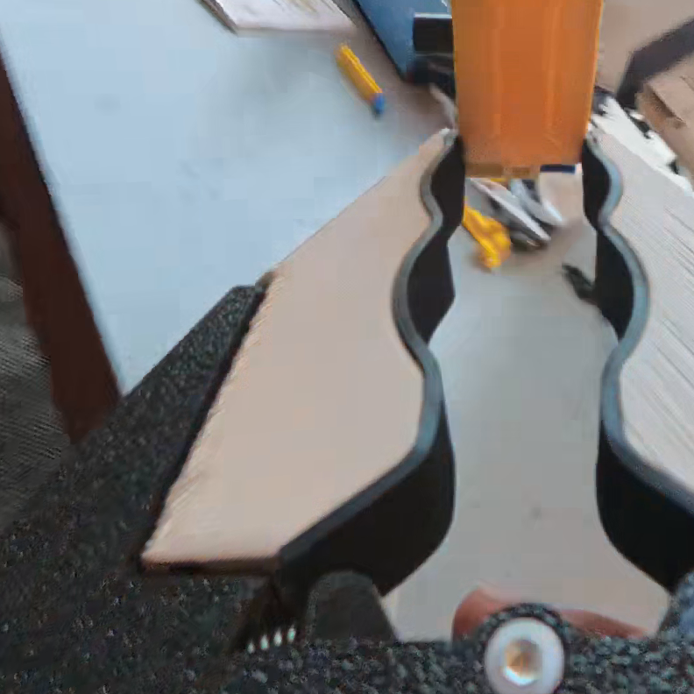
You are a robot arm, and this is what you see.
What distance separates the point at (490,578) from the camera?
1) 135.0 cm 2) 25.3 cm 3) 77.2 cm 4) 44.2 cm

2

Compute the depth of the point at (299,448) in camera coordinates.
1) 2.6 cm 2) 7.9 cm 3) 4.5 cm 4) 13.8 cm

2

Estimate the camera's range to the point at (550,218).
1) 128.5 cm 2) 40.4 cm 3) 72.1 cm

2

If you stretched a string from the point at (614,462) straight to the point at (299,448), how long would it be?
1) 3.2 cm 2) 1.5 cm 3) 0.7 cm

1

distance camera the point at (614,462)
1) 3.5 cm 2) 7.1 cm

2

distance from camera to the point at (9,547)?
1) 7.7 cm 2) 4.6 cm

1

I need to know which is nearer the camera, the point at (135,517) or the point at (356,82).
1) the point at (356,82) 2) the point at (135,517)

2

